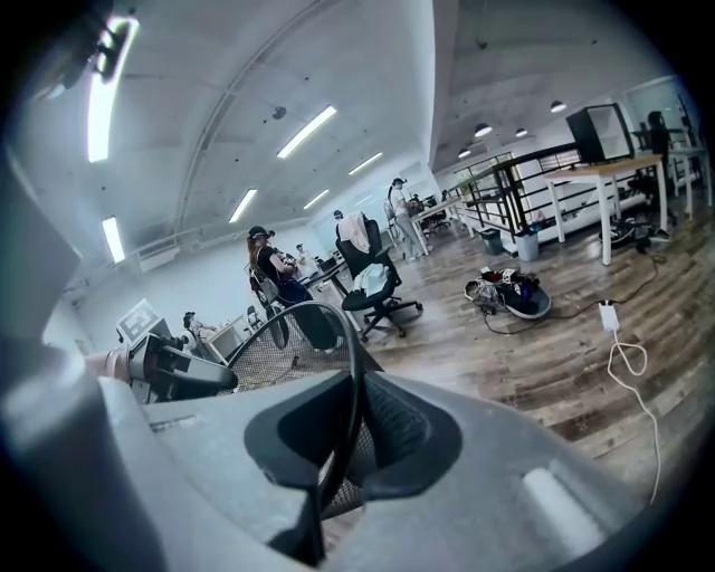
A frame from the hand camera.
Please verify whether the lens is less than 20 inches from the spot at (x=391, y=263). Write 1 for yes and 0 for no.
0
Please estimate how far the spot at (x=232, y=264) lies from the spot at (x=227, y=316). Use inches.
64.3 inches
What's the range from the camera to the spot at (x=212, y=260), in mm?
3822 millimetres
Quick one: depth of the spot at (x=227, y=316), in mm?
3707 millimetres
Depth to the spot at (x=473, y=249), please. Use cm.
230.5 centimetres
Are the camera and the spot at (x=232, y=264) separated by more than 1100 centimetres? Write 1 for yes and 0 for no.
0
